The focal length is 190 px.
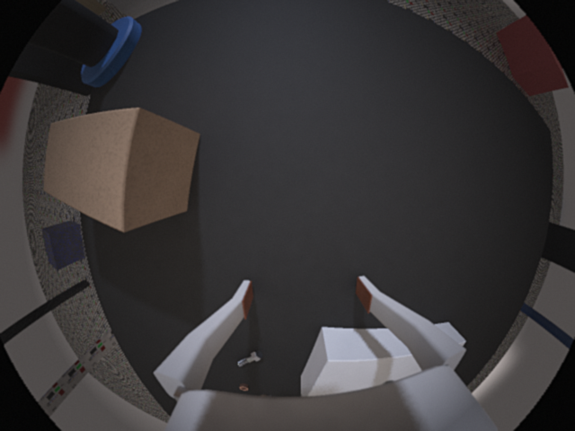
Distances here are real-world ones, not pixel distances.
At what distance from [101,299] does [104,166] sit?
0.226 metres

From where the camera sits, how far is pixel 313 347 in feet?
0.484

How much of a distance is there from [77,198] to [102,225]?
0.100 m

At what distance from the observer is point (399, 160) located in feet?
0.385

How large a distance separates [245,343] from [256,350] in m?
0.012

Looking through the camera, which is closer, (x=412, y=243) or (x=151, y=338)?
(x=412, y=243)

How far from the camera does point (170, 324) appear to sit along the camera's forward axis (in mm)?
150

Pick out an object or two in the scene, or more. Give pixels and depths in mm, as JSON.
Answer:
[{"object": "bolt", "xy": [255, 356], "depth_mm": 141}, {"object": "box", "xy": [359, 359], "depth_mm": 106}]

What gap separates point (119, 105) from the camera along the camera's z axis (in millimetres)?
112

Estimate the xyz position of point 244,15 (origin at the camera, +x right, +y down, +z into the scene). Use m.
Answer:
(-0.036, -0.167, 0.098)

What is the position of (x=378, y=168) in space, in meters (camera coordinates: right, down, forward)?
(0.062, -0.032, 0.119)

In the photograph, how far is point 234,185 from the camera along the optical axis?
0.124m

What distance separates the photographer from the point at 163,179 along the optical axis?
0.091 m

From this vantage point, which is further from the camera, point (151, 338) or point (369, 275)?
point (151, 338)

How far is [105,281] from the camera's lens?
147mm

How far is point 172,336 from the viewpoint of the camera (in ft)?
0.502

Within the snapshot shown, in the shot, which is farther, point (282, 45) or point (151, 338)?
point (151, 338)

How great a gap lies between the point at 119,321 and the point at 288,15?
37.9 cm
